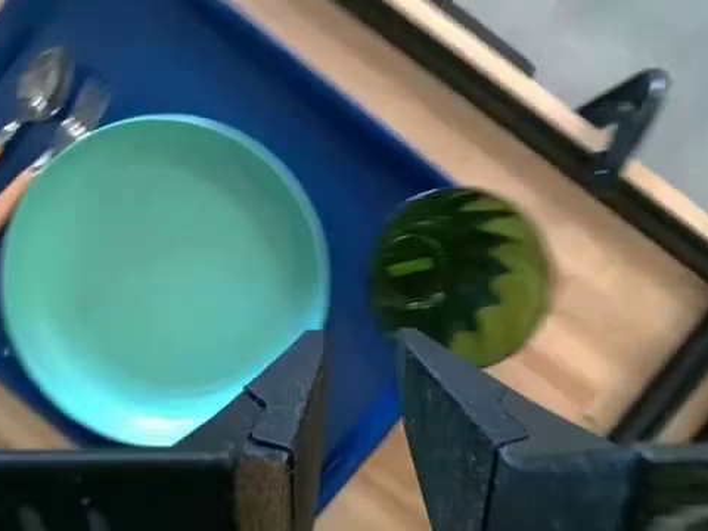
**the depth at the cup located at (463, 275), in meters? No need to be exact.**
~0.24 m.

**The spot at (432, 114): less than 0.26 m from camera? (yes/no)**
No.

